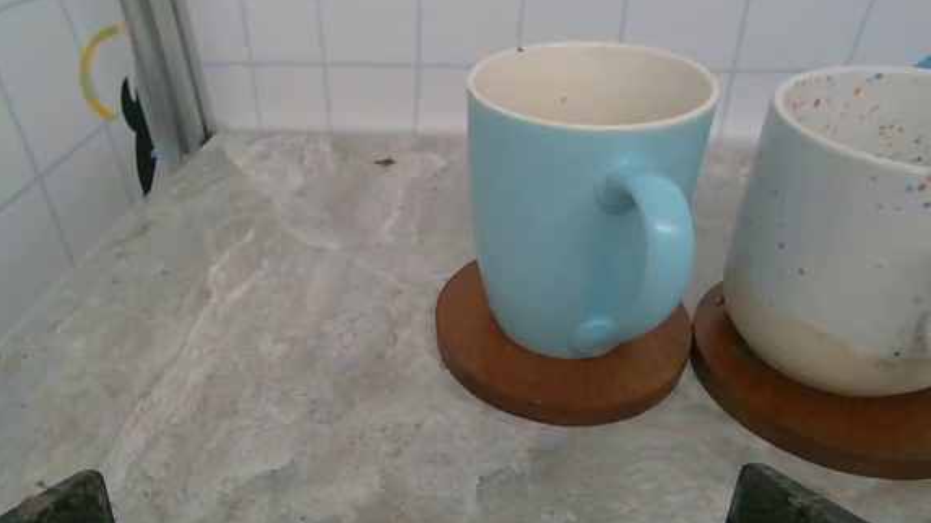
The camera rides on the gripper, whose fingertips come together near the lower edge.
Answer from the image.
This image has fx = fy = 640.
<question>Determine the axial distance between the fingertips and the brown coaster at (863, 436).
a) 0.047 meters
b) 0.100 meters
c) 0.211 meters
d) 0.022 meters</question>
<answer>b)</answer>
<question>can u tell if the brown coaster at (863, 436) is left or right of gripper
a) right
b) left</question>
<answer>a)</answer>
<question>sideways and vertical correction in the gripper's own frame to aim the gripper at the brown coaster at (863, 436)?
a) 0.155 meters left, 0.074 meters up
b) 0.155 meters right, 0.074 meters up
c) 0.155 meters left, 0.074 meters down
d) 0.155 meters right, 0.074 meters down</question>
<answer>d)</answer>
